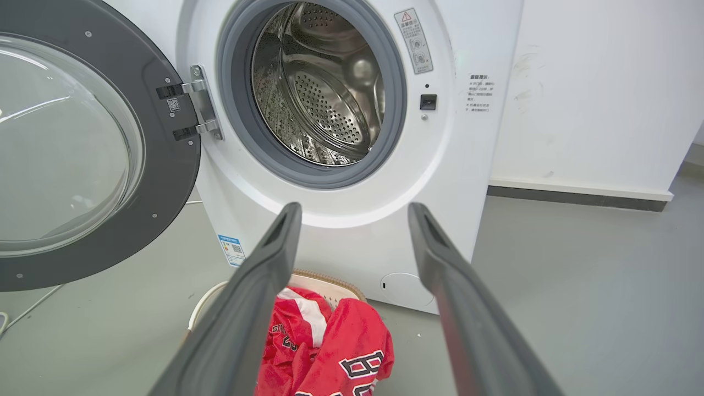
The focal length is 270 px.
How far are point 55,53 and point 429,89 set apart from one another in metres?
0.513

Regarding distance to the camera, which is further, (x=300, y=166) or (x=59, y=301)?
(x=59, y=301)

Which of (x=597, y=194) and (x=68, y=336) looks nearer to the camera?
(x=68, y=336)

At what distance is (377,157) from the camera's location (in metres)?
0.460

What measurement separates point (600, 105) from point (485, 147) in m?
0.731

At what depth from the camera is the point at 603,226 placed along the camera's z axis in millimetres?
834

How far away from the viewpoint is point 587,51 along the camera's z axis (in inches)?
29.11

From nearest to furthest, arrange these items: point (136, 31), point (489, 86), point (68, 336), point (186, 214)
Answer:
point (489, 86)
point (136, 31)
point (68, 336)
point (186, 214)

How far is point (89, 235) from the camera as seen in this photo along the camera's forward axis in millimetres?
438

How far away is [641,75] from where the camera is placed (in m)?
0.722

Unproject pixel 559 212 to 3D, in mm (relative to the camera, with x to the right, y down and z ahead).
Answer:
(723, 63, 921)

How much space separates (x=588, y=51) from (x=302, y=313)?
1023 mm

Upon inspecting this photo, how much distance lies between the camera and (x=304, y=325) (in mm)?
512

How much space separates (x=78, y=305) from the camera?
2.367 feet

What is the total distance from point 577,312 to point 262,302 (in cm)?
80.0

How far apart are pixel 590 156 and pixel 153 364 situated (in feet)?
4.425

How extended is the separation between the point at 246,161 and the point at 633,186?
47.39 inches

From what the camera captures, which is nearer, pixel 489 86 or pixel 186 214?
pixel 489 86

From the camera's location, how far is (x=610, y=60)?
0.730m

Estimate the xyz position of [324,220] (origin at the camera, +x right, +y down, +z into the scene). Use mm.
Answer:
(-54, 55, 561)

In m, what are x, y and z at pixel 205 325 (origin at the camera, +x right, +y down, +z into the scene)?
(-0.034, 0.031, 0.062)

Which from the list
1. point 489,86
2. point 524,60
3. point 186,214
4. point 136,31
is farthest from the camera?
point 186,214

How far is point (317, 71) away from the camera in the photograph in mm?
799
